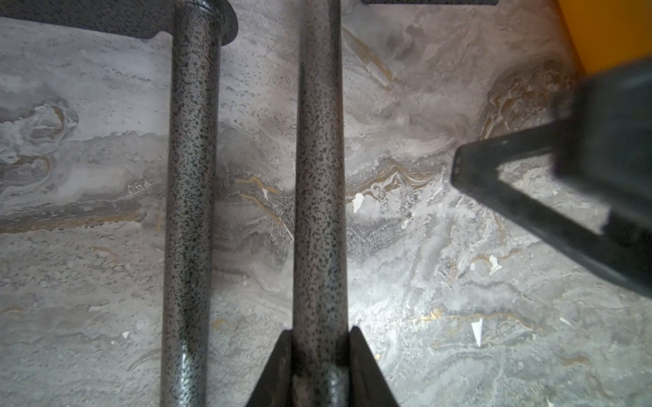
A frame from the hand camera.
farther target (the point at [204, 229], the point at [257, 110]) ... the point at [257, 110]
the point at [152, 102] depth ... 0.135 m
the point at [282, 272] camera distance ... 0.147 m
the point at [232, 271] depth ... 0.142 m
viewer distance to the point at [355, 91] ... 0.155 m
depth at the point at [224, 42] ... 0.134 m
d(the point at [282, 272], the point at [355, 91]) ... 0.123 m
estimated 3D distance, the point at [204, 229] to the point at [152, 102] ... 0.081 m
